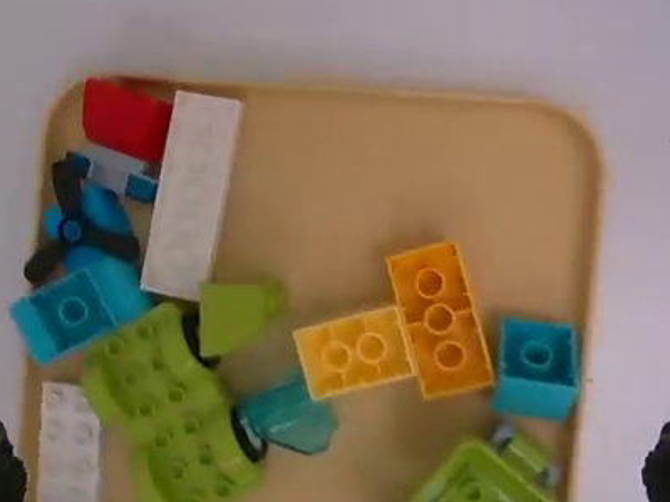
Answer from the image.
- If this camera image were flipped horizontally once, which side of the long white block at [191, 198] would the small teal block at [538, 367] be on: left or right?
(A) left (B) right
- (A) left
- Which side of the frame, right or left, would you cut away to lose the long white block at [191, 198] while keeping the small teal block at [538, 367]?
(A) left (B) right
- (A) left
